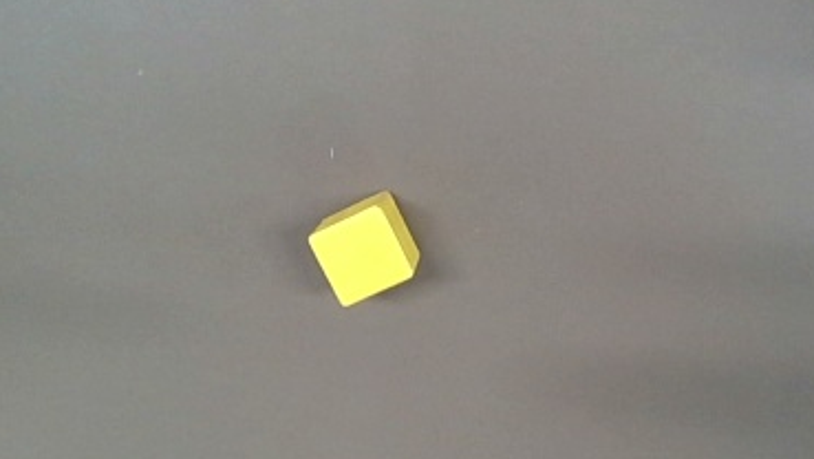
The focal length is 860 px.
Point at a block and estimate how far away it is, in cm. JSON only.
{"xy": [365, 250], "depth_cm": 51.6}
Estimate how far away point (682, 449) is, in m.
0.595
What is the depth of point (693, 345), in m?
0.576
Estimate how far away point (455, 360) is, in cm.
58.7
